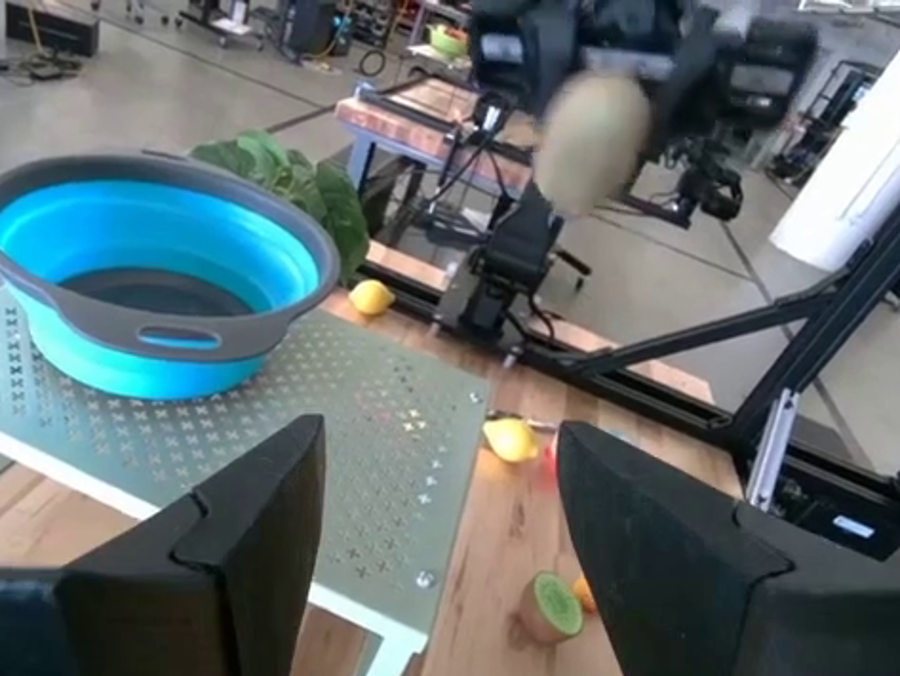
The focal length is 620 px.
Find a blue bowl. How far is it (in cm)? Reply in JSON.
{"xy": [162, 265], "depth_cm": 43.0}
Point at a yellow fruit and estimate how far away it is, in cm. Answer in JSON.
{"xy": [373, 296], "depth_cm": 77.9}
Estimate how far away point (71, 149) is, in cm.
286.9
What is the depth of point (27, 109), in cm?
310.0
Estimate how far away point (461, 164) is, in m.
1.742
